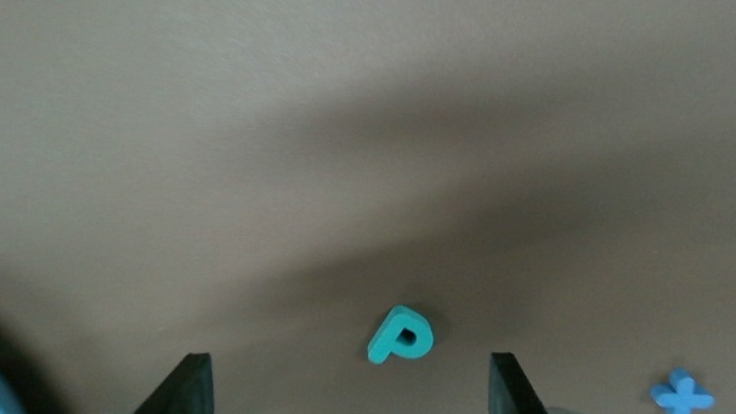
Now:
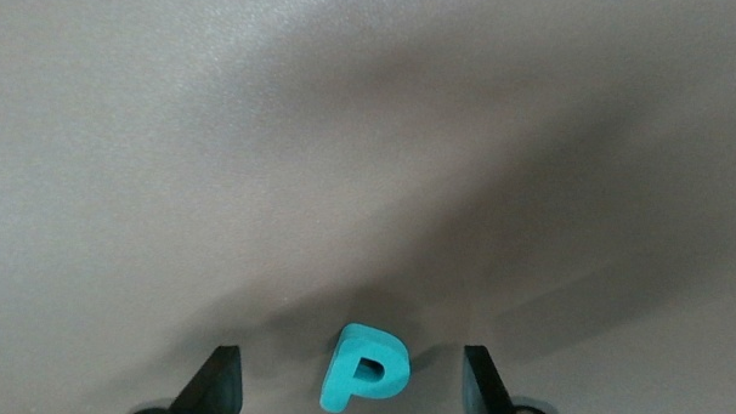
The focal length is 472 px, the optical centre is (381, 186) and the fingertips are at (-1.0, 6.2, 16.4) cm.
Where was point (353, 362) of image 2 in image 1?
[394, 331]
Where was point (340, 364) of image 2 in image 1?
[388, 330]
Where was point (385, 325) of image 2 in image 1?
[419, 309]
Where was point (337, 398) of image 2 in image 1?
[380, 354]
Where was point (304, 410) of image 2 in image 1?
[351, 360]
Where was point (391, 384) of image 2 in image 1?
[421, 348]
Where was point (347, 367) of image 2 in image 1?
[390, 334]
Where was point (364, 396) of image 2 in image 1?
[400, 355]
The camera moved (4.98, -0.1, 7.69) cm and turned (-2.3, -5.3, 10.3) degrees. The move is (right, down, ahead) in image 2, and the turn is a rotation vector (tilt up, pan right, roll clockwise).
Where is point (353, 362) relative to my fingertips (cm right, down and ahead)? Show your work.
In image 1: (394, 331)
Lens distortion: small
With the camera's turn undone = (394, 331) rotated by (2.3, 5.3, -10.3) degrees = (461, 303)
Shift in x = 461 - 353 = 108 px
Pixels from centre = 461 - 381 = 80 px
Depth = (focal length × move right - pixels from centre × move ahead) / shift = (472 × 4.98 - 80 × 7.69) / 108 = (2350.56 - 615.2) / 108 = 1735.36 / 108 = 16.1 cm
Right of the camera = (x - centre x) × depth / focal length = (353 - 381) × 16.1 / 472 = -1.0 cm
Down from the camera = (y - centre y) × depth / focal length = (362 - 186) × 16.1 / 472 = 6.0 cm
Offset = (right, down, depth) - fingertips = (-1.0, 6.0, 16.1) - (-1.0, 6.2, 16.4) = (0.0, -0.2, -0.3) cm
Between the fingers? yes
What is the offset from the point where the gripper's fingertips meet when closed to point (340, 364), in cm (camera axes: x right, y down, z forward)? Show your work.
In image 1: (388, 330)
Lens distortion: small
With the camera's turn undone = (388, 330) rotated by (2.3, 5.3, -10.3) degrees = (455, 303)
Shift in x = 455 - 340 = 115 px
Pixels from centre = 455 - 381 = 74 px
Depth = (focal length × move right - pixels from centre × move ahead) / shift = (472 × 4.98 - 74 × 7.69) / 115 = (2350.56 - 569.06) / 115 = 1781.5 / 115 = 15.5 cm
Right of the camera = (x - centre x) × depth / focal length = (340 - 381) × 15.5 / 472 = -1.3 cm
Down from the camera = (y - centre y) × depth / focal length = (364 - 186) × 15.5 / 472 = 5.8 cm
Offset = (right, down, depth) - fingertips = (-1.3, 5.8, 15.5) - (-1.0, 6.2, 16.4) = (-0.3, -0.4, -0.9) cm
Between the fingers? yes
